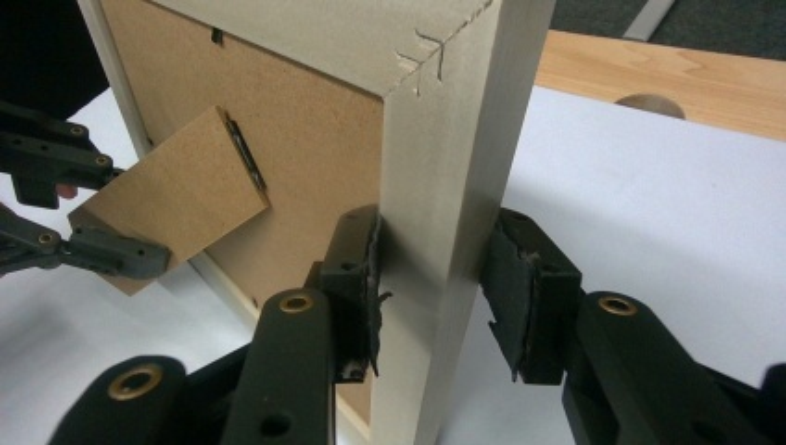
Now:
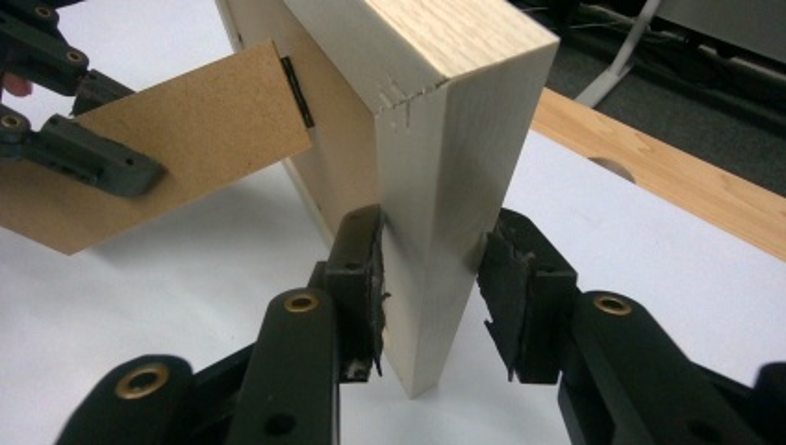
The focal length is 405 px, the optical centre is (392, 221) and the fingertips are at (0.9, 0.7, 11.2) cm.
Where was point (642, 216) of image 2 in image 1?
[691, 155]
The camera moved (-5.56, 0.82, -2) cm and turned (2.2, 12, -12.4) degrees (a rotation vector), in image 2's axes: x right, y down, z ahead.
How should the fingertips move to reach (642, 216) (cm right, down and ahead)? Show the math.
Match in image 1: (691, 155)
Lens distortion: small
With the camera's turn undone = (691, 155) rotated by (-2.2, -12, 12.4) degrees = (580, 227)
Parallax in x = 580 - 642 = -62 px
Pixels from centre = 580 - 392 = 188 px
Depth = (focal length * move right - pixels from centre * move ahead) / parallax = (405 * (-5.56) - 188 * (-2)) / (-62) = (-2251.8 - (-376)) / (-62) = -1875.8 / (-62) = 30.3 cm
Right of the camera ~ 18.9 cm
Down from the camera ~ -0.4 cm
From the fingertips = (right, down, depth) - fingertips = (18.9, -0.4, 30.3) - (0.9, 0.7, 11.2) = (18.0, -1.1, 19.1) cm
Between the fingers? no
